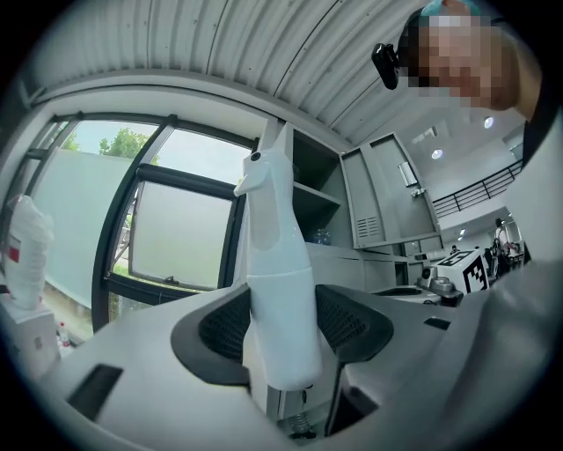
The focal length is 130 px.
What depth does the camera see the spot at pixel (389, 229) at?
33.3 centimetres.
How far is the spot at pixel (244, 149) from where the picture was taken?
123.8 centimetres.
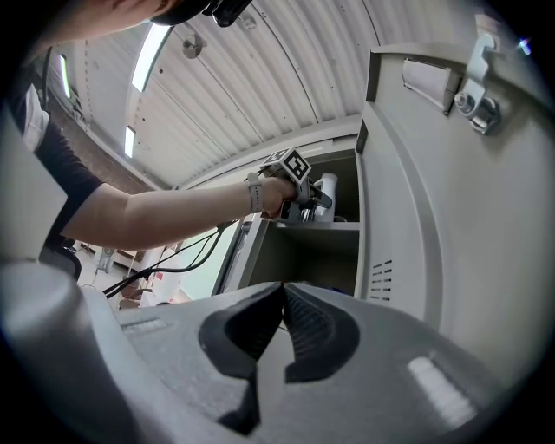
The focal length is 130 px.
What depth does the camera see the spot at pixel (275, 146) at?
134.9 centimetres.
How far is the spot at pixel (225, 165) from where the picture was taken?
183.6 centimetres.
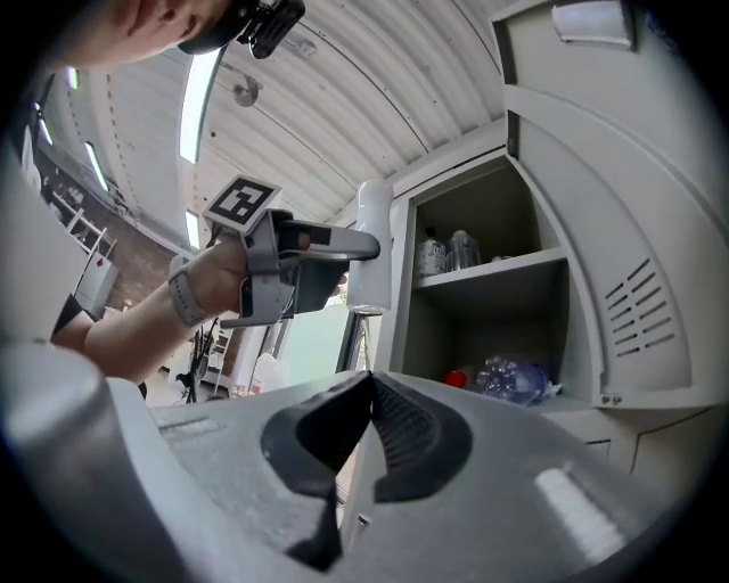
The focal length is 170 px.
What depth does the camera see the spot at pixel (408, 149) at?
111.8 centimetres.
How far is the spot at pixel (212, 300) from where the picture was taken?
14.0 centimetres.
